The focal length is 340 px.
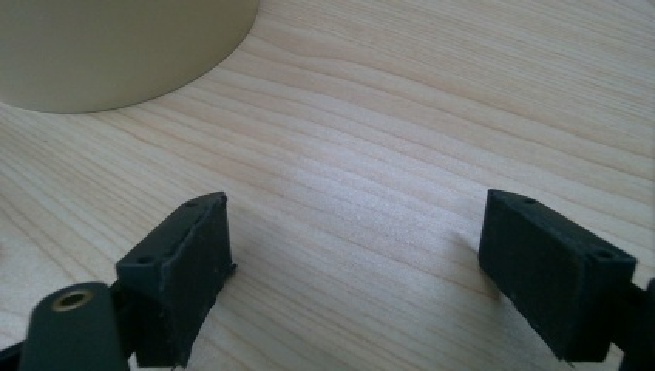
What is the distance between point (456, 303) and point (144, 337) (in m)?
0.08

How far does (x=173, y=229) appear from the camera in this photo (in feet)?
0.23

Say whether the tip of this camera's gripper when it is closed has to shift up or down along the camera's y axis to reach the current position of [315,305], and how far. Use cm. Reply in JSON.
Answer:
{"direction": "down", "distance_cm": 2.9}

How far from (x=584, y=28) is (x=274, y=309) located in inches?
7.42

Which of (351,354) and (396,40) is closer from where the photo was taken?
(351,354)

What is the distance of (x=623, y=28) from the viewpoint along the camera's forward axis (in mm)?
159

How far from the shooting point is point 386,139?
0.417 feet

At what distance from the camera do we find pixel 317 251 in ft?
0.35

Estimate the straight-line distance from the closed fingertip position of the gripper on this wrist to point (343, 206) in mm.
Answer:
3

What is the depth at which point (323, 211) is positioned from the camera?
113 millimetres

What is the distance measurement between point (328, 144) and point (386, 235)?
0.04 m

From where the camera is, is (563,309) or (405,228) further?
(405,228)

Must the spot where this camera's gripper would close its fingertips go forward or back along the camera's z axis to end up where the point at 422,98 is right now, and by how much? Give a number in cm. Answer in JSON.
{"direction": "forward", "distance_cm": 2.5}

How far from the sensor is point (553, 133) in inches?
5.07

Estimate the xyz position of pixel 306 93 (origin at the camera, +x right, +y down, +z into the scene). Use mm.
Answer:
(-8, -38, 139)

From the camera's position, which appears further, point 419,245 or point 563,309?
point 419,245

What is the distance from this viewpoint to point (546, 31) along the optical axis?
6.23 inches

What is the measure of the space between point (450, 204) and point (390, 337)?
0.157 ft

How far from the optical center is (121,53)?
0.12 m

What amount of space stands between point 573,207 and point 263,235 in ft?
0.34

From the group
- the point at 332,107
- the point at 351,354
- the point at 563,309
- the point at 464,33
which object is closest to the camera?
the point at 563,309

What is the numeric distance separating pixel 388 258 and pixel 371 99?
0.217 ft

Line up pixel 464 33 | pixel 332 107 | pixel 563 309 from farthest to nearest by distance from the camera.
1. pixel 464 33
2. pixel 332 107
3. pixel 563 309

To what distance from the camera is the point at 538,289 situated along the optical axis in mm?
69

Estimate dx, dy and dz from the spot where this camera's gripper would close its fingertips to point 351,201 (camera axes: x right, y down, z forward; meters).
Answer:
(0.000, -0.001, 0.002)

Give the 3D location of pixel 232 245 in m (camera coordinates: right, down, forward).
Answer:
(-0.030, 0.019, 0.107)

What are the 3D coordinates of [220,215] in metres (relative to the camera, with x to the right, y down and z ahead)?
(-0.026, 0.008, 0.083)
